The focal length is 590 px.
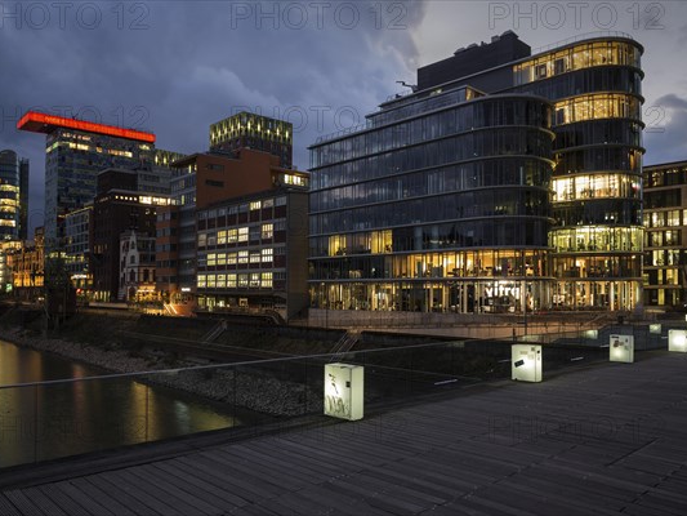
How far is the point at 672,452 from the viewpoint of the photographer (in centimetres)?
1209

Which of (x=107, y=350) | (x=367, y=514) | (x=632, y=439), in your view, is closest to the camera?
(x=367, y=514)

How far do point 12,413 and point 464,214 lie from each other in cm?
7009

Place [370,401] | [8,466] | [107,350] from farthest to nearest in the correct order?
[107,350]
[370,401]
[8,466]

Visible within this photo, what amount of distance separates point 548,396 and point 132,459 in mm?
12420

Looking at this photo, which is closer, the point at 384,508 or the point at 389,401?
the point at 384,508

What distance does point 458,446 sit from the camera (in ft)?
40.1

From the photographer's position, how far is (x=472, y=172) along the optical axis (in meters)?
77.7

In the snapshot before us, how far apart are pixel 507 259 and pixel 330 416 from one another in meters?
63.6

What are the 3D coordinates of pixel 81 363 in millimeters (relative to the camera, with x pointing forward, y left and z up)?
(74907, 32817, -13190)

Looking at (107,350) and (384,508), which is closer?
(384,508)

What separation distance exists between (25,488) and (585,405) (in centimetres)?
1410

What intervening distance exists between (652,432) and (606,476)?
4166 millimetres

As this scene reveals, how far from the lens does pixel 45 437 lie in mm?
11638

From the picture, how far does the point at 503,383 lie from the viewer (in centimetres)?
2016

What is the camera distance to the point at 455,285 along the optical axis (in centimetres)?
7755

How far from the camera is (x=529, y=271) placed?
244 feet

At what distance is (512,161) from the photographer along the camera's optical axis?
2980 inches

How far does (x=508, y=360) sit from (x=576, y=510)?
47.8ft

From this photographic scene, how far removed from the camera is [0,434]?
38.5 feet

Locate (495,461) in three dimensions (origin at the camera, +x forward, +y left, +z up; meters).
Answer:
(11.27, -2.92, -3.90)

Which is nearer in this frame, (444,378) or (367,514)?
(367,514)

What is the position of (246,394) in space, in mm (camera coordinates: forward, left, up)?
(21352, 3474, -4898)
